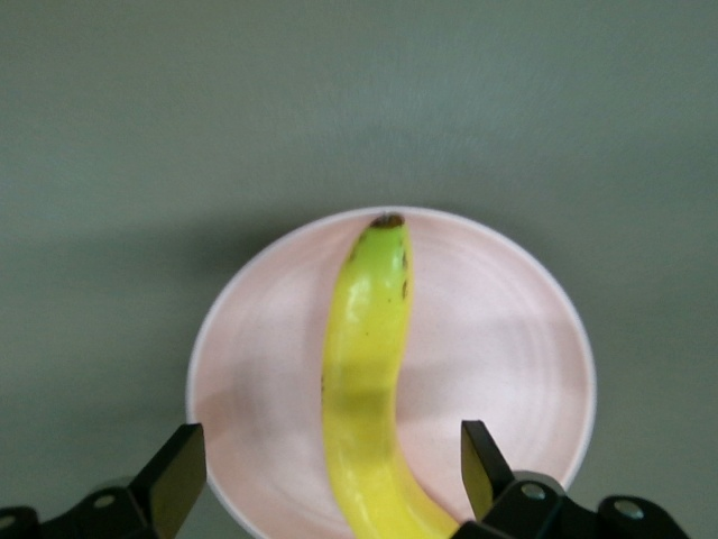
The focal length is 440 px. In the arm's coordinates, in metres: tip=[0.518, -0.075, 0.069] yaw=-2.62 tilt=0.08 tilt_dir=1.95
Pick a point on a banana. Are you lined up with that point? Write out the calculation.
Banana: pixel (379, 496)
Spot straight below the gripper: (338, 386)
Gap right in the picture: about 0.019 m
Gap up in the picture: about -0.059 m
Picture right, in the arm's axes = (cos(yaw), sin(yaw)) = (cos(-2.62), sin(-2.62)) = (-0.867, -0.498)
Picture up, in the arm's axes = (-sin(yaw), cos(yaw)) = (0.498, -0.867)
Move = gap right * picture right + gap up * picture up = 0.019 * (-0.867, -0.498) + (-0.059) * (0.498, -0.867) = (-0.046, 0.042) m
New position = tip + move = (0.518, -0.075) + (-0.046, 0.042) = (0.472, -0.033) m
Length of the move = sqrt((-0.046)^2 + 0.042^2) = 0.062 m
Lined up (within 0.02 m)? 0.062 >= 0.02, so no
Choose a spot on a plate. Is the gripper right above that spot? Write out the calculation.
Plate: pixel (499, 350)
Spot straight below the gripper: (338, 386)
Gap right in the picture: about 0.083 m
Gap up in the picture: about 0.006 m
Picture right, in the arm's axes = (cos(yaw), sin(yaw)) = (cos(-2.62), sin(-2.62)) = (-0.867, -0.498)
Picture up, in the arm's axes = (-sin(yaw), cos(yaw)) = (0.498, -0.867)
Move = gap right * picture right + gap up * picture up = 0.083 * (-0.867, -0.498) + 0.006 * (0.498, -0.867) = (-0.069, -0.047) m
New position = tip + move = (0.518, -0.075) + (-0.069, -0.047) = (0.449, -0.122) m
Length of the move = sqrt((-0.069)^2 + (-0.047)^2) = 0.083 m
Lined up (within 0.02 m)? 0.083 >= 0.02, so no
